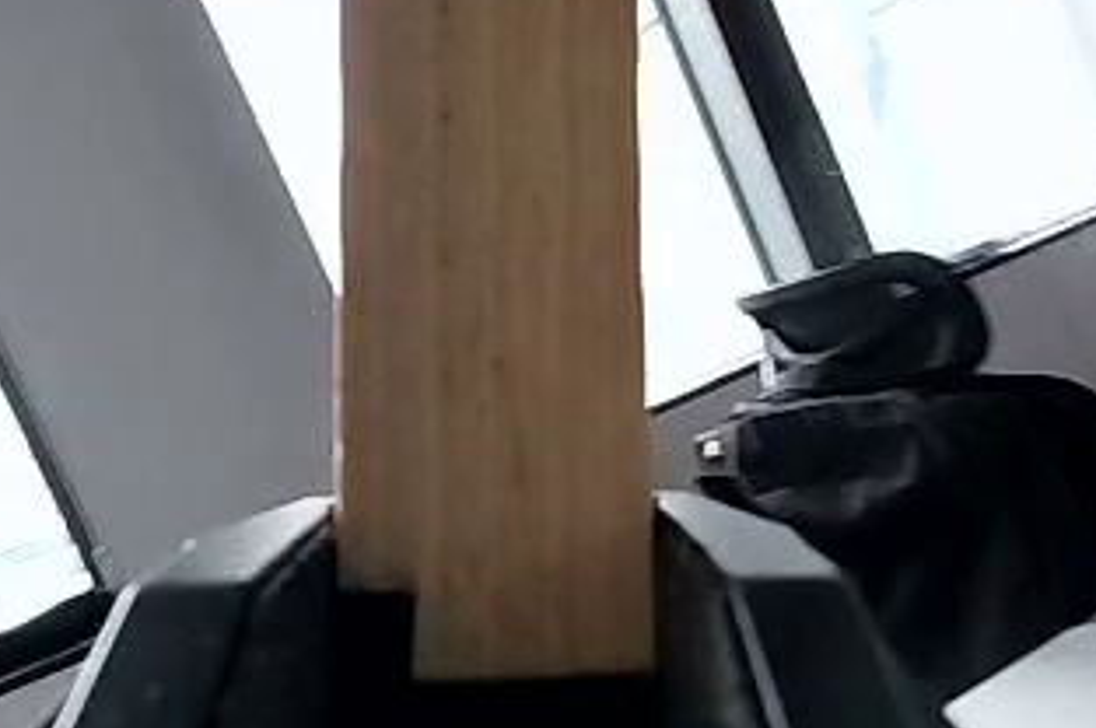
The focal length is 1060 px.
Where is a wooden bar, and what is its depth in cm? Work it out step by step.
Location: (495, 344)
Edges: (343, 119), (630, 118)
Span in pixels = √((630 - 343)² + (119 - 118)²) = 287 px
Actual span ≈ 2.5 cm
Distance from the camera = focal length × actual span / span in pixels = 1060 × 2.5 / 287 = 9.2 cm
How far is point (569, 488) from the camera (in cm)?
9.0
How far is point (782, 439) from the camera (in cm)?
108.3
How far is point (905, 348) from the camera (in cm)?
102.8
